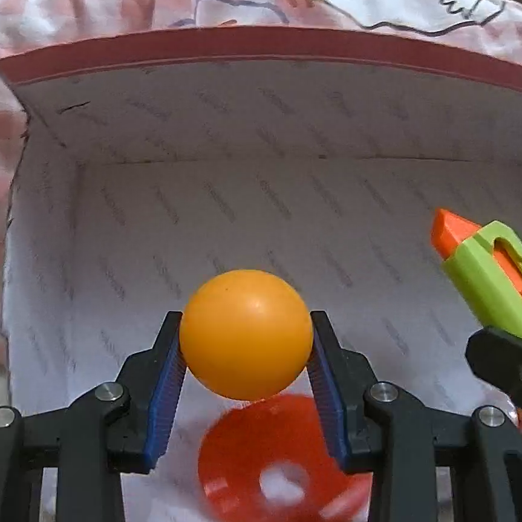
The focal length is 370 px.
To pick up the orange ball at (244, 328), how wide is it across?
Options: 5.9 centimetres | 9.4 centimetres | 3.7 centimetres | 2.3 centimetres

3.7 centimetres

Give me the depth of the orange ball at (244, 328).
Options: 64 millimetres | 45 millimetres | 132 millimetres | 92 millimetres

92 millimetres

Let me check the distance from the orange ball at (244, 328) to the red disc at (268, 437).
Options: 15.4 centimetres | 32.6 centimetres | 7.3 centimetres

7.3 centimetres

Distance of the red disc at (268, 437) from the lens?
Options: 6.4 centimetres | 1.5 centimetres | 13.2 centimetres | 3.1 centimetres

13.2 centimetres

